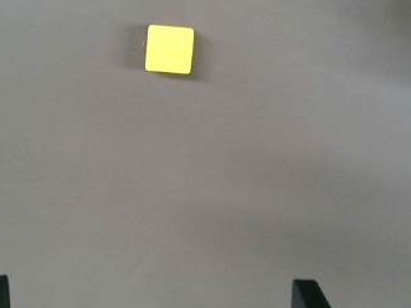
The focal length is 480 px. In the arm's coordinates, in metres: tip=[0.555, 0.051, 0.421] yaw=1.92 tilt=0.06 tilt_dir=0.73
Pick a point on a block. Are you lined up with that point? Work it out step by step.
Block: at (170, 49)
Where the gripper would land: (166, 106)
Gap right in the image ≈ 0.006 m
Gap up in the image ≈ 0.069 m
Image right, in the arm's axes = (cos(yaw), sin(yaw)) = (cos(1.92), sin(1.92)) = (-0.342, 0.940)
Image up, in the arm's axes = (-sin(yaw), cos(yaw)) = (-0.940, -0.342)
Move = gap right * image right + gap up * image up = 0.006 * (-0.342, 0.940) + 0.069 * (-0.940, -0.342) = (-0.067, -0.018) m
New position = tip + move = (0.555, 0.051) + (-0.067, -0.018) = (0.488, 0.033) m
Length of the move = sqrt((-0.067)^2 + (-0.018)^2) = 0.069 m
Lined up (within 0.02 m)? 0.069 >= 0.02, so no
